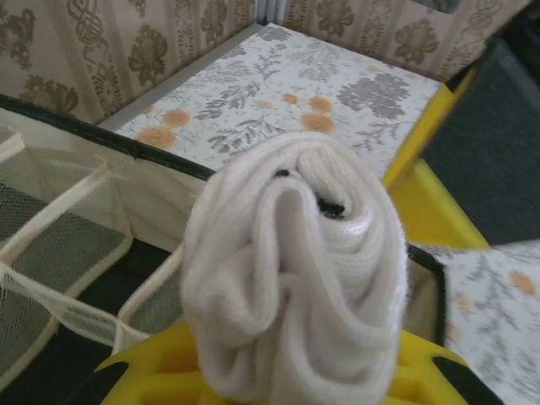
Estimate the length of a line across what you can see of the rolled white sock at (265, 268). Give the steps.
Actual size: about 4.0 cm
Edges: (182, 268), (407, 268)
Size in pixels = 407 - 182 = 225 px
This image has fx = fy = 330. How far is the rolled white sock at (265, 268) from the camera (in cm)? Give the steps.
Distance from the camera = focal length * actual size / size in pixels = 330 * 4.0 / 225 = 5.9 cm
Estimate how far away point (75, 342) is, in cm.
20.2
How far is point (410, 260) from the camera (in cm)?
15.6
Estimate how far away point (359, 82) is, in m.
0.460
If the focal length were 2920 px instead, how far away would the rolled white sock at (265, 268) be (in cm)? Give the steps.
Distance from the camera = focal length * actual size / size in pixels = 2920 * 4.0 / 225 = 51.9 cm
